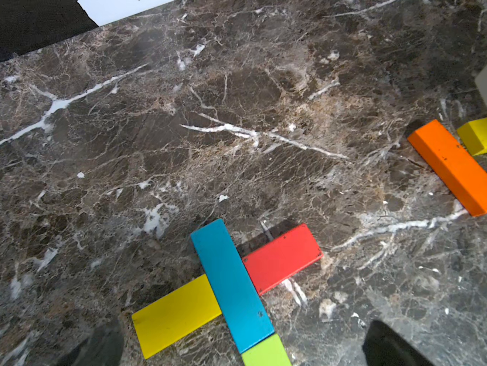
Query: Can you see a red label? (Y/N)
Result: N
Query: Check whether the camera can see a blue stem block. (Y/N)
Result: Y
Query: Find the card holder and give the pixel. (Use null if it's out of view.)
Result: null
